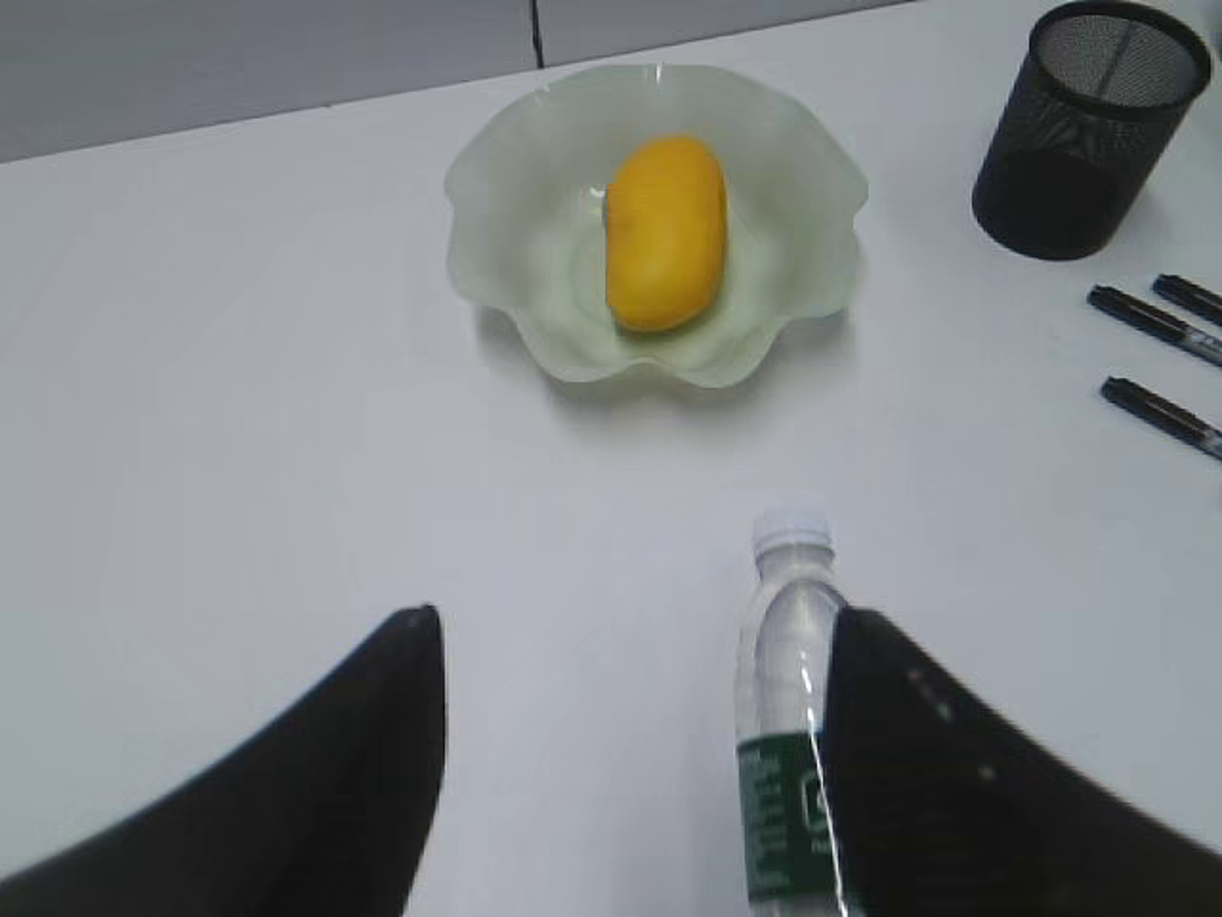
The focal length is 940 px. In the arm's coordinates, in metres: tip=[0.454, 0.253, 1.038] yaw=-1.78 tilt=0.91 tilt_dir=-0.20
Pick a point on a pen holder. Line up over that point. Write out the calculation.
Pen holder: pixel (1089, 136)
Going straight down, the gripper lands at: (625, 886)
Offset right in the picture ≈ 0.214 m
Offset up in the picture ≈ 0.305 m
Picture right, in the arm's axes = (cos(yaw), sin(yaw)) = (cos(-1.78), sin(-1.78)) = (-0.208, -0.978)
Picture up, in the arm's axes = (-sin(yaw), cos(yaw)) = (0.978, -0.208)
Move = offset right · picture right + offset up · picture up = 0.214 · (-0.208, -0.978) + 0.305 · (0.978, -0.208) = (0.254, -0.273) m
Target = tip + move = (0.454, 0.253) + (0.254, -0.273) = (0.708, -0.020) m
Distance to move = √(0.254² + (-0.273)²) = 0.373 m
Already lined up (within 0.02 m)? 0.373 ≥ 0.02, so no
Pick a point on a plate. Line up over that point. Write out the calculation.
Plate: pixel (495, 213)
Going straight down, the gripper lands at: (625, 886)
Offset right in the picture ≈ -0.067 m
Offset up in the picture ≈ 0.313 m
Picture right, in the arm's axes = (cos(yaw), sin(yaw)) = (cos(-1.78), sin(-1.78)) = (-0.208, -0.978)
Picture up, in the arm's axes = (-sin(yaw), cos(yaw)) = (0.978, -0.208)
Move = offset right · picture right + offset up · picture up = -0.067 · (-0.208, -0.978) + 0.313 · (0.978, -0.208) = (0.320, 0.000) m
Target = tip + move = (0.454, 0.253) + (0.320, 0.000) = (0.774, 0.253) m
Distance to move = √(0.320² + 0.000²) = 0.320 m
Already lined up (within 0.02 m)? 0.320 ≥ 0.02, so no
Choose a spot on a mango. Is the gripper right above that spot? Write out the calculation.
Mango: pixel (665, 228)
Going straight down, the gripper lands at: (625, 886)
Offset right in the picture ≈ 0.020 m
Offset up in the picture ≈ 0.282 m
Picture right, in the arm's axes = (cos(yaw), sin(yaw)) = (cos(-1.78), sin(-1.78)) = (-0.208, -0.978)
Picture up, in the arm's axes = (-sin(yaw), cos(yaw)) = (0.978, -0.208)
Move = offset right · picture right + offset up · picture up = 0.020 · (-0.208, -0.978) + 0.282 · (0.978, -0.208) = (0.272, -0.078) m
Target = tip + move = (0.454, 0.253) + (0.272, -0.078) = (0.726, 0.175) m
Distance to move = √(0.272² + (-0.078)²) = 0.283 m
Lined up (within 0.02 m)? 0.283 ≥ 0.02, so no
